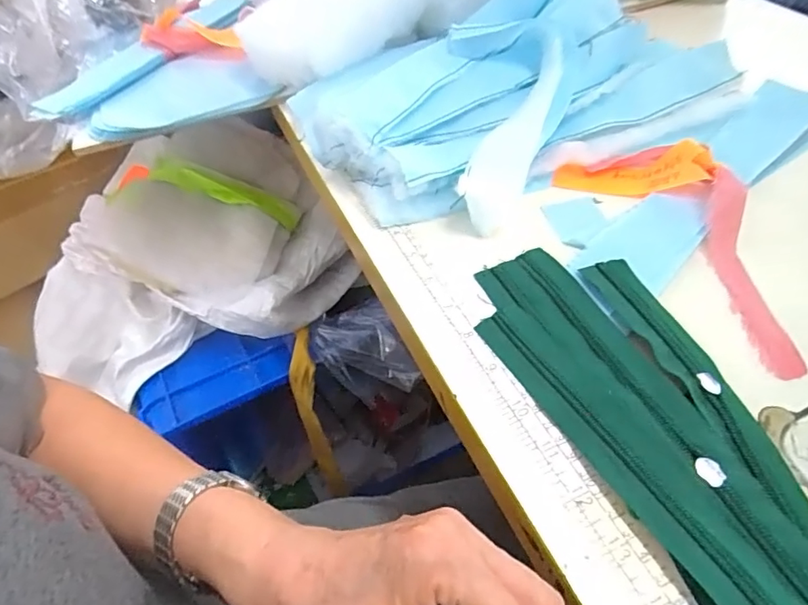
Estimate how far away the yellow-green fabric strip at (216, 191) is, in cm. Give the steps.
Edge pixels: (153, 165), (300, 220)
Physical size ≈ 19.3 cm
Size in pixels = √((300 − 153)² + (220 − 165)²) = 157 px
Focal length ≈ 520 px
Depth = focal length × physical size ÷ size in pixels = 520 × 19.3 ÷ 157 = 63.9 cm
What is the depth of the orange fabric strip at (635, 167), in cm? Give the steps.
Edge pixels: (555, 187), (712, 156)
Physical size ≈ 11.6 cm
Size in pixels = √((712 − 555)² + (187 − 156)²) = 160 px
Depth = focal length × physical size ÷ size in pixels = 520 × 11.6 ÷ 160 = 37.7 cm
